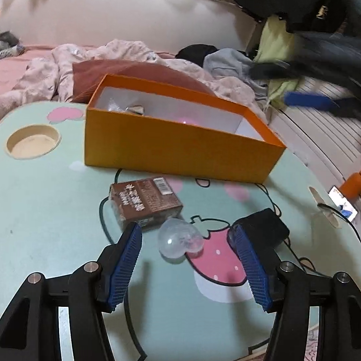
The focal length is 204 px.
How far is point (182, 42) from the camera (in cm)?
115.8
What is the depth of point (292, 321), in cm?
4.5
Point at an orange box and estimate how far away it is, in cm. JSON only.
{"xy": [178, 149], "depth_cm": 21.2}
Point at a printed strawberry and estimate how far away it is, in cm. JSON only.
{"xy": [216, 262], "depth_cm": 16.5}
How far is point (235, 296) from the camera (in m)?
0.14
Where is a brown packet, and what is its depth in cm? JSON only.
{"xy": [145, 205], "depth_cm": 16.3}
